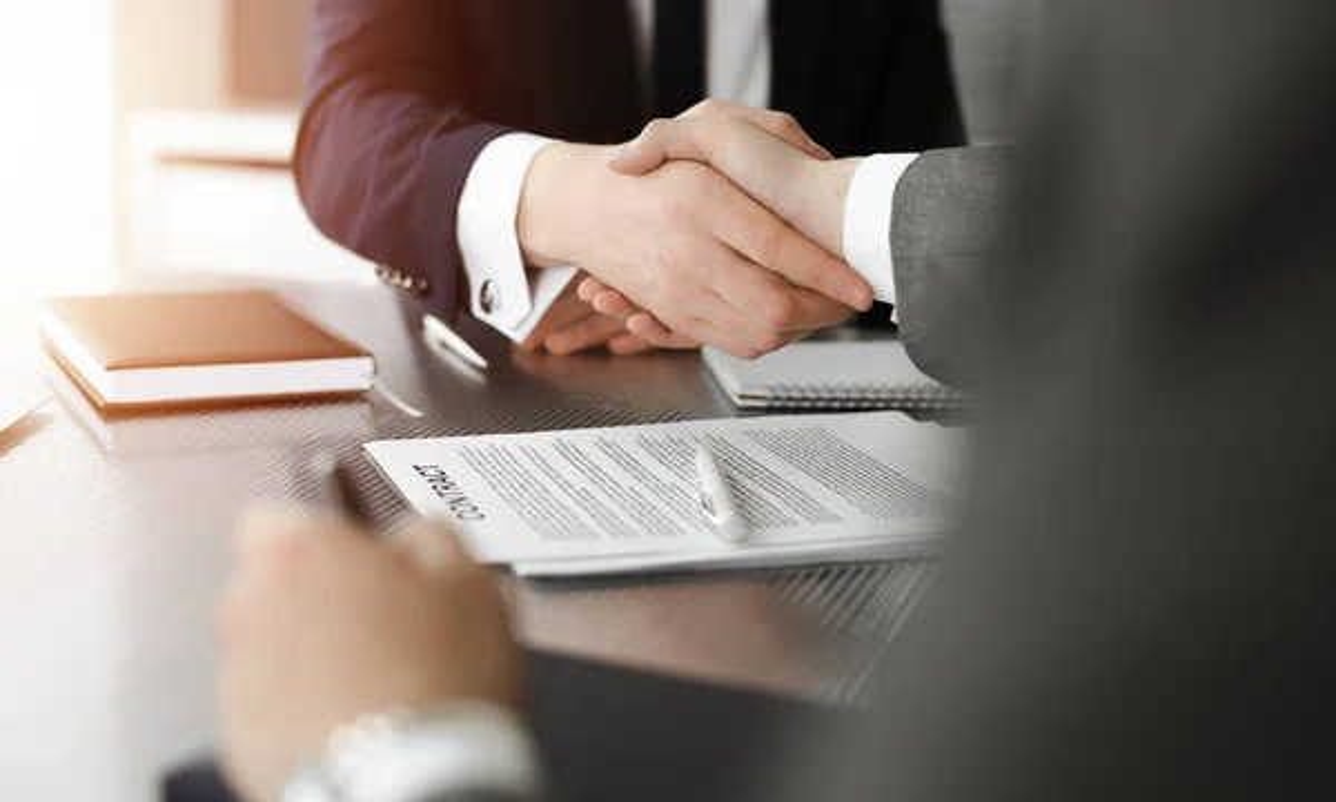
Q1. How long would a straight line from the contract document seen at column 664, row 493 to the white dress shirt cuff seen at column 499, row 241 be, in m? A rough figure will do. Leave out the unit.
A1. 0.4

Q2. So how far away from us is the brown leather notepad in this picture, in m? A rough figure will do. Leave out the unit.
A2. 1.3

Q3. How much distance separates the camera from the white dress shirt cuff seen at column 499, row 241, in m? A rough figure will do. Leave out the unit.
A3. 1.5

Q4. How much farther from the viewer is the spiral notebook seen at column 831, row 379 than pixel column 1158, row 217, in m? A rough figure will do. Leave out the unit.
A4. 0.6

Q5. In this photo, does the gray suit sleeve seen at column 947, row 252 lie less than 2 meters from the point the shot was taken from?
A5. Yes

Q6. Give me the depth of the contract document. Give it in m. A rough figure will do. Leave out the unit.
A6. 1.2

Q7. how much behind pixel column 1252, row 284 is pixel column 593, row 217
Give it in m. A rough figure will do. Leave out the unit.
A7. 0.7

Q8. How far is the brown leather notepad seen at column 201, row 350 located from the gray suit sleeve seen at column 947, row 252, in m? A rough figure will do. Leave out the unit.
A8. 0.4

